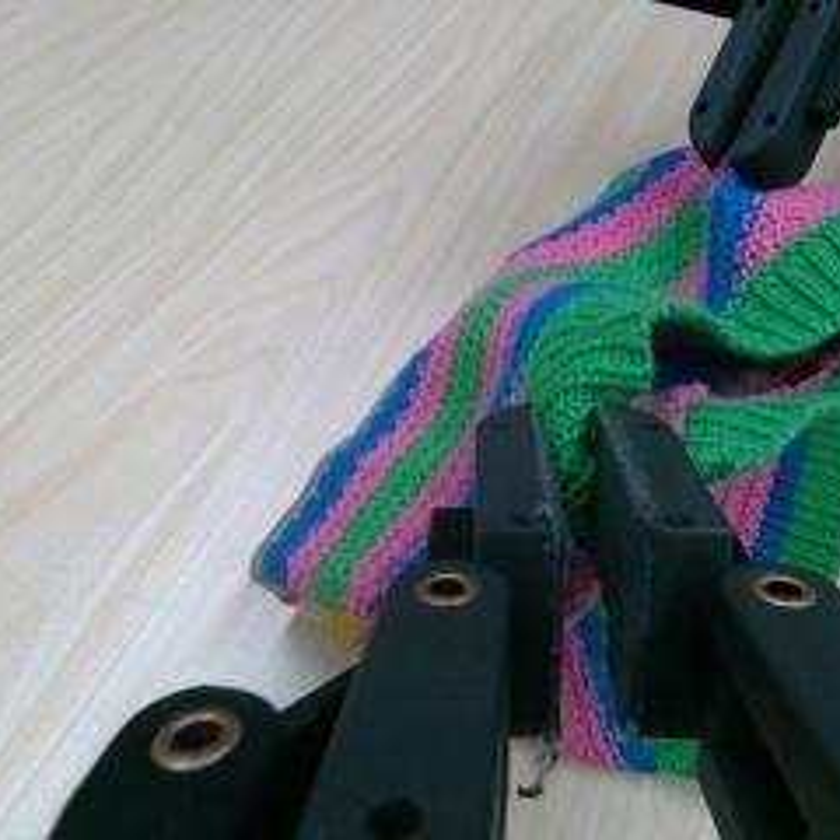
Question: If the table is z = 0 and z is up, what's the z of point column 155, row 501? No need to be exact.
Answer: Its height is 0 cm.

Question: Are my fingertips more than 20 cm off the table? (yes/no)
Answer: No.

